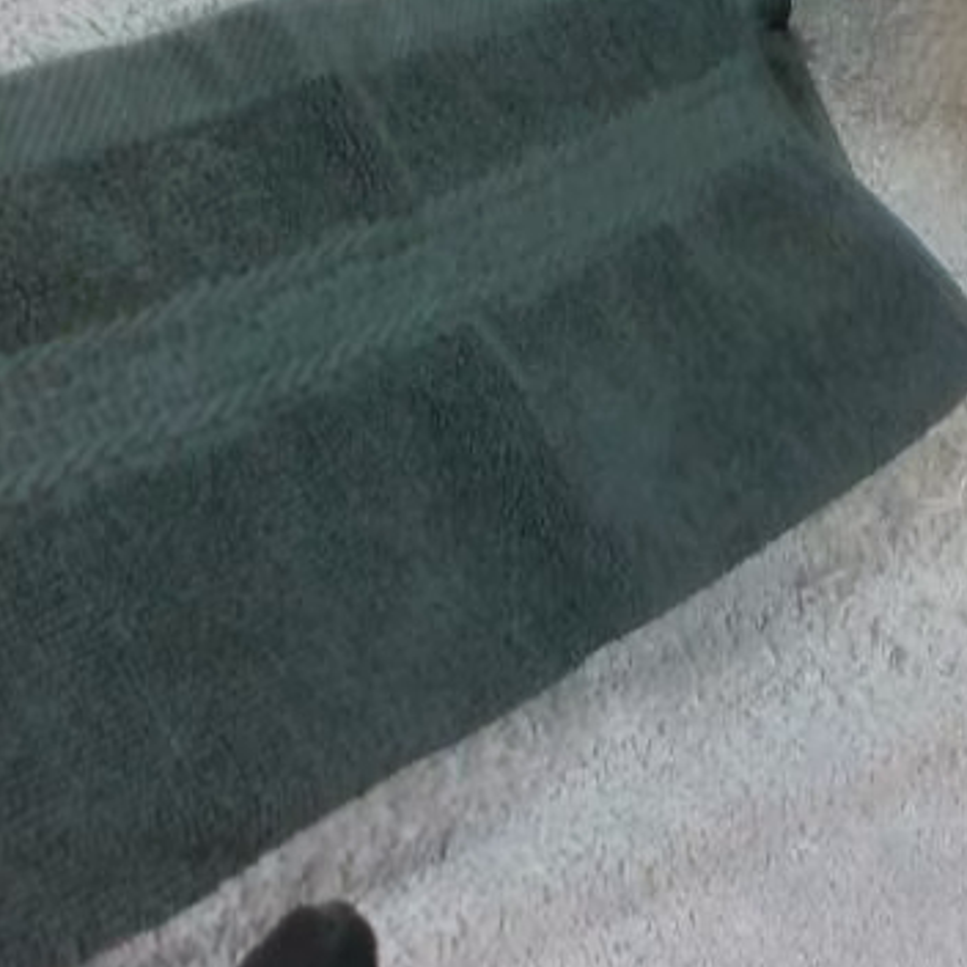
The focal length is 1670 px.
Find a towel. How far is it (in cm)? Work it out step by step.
Pixel: (295, 361)
Edge pixels: (64, 59), (455, 741)
Size in the image = sqrt((455 - 64)^2 + (741 - 59)^2) = 786 px
Real size: about 13.6 cm
Distance from the camera = focal length * real size / size in the image = 1670 * 13.6 / 786 = 28.9 cm
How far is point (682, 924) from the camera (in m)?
0.325
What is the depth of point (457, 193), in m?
0.334
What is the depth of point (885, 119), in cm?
43.2
